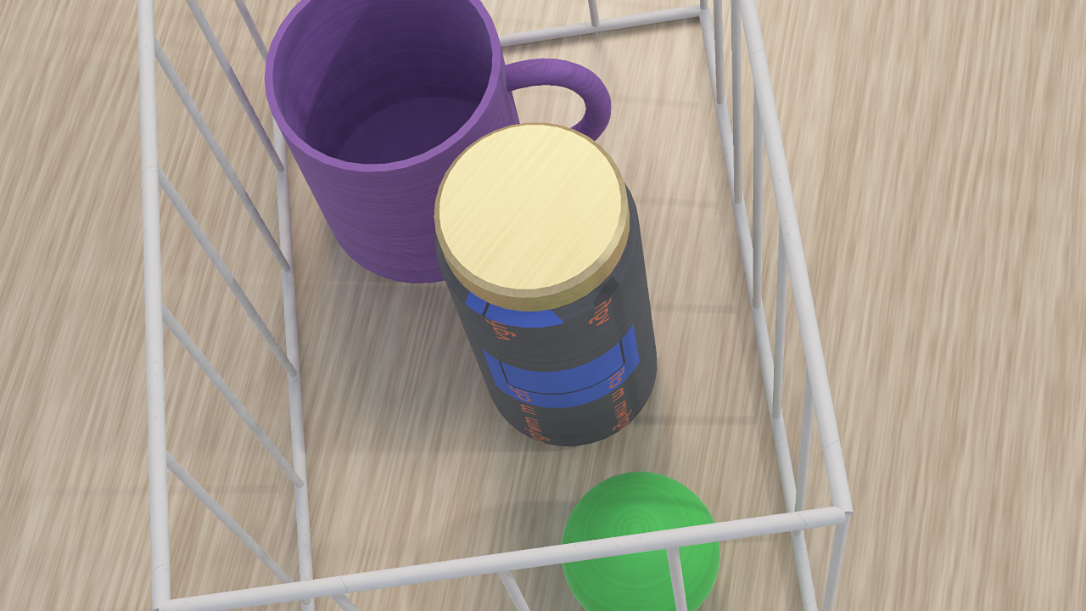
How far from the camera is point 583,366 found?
596 millimetres

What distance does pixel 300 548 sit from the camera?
2.180 feet

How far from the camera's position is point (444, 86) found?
727 millimetres

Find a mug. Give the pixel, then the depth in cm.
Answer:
(399,110), 73.6 cm

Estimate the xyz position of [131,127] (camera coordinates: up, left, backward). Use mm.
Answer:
(76, 176, -752)

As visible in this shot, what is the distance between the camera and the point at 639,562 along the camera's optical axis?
59.8cm

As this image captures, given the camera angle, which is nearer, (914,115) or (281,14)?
(914,115)

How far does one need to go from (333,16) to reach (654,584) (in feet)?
0.80

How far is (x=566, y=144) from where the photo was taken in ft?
1.84

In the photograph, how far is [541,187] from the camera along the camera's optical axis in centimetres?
55.5

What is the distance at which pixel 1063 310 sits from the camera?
0.67 m

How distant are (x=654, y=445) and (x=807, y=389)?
0.17 m

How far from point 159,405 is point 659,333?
24.8 centimetres

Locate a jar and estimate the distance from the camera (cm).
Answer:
[549,281], 54.2 cm

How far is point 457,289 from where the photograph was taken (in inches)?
22.25

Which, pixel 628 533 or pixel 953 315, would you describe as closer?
pixel 628 533

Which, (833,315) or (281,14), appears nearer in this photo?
(833,315)

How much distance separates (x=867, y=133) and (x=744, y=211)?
0.204 feet

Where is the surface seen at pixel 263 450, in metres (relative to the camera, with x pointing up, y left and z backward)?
(-0.057, 0.109, -0.687)
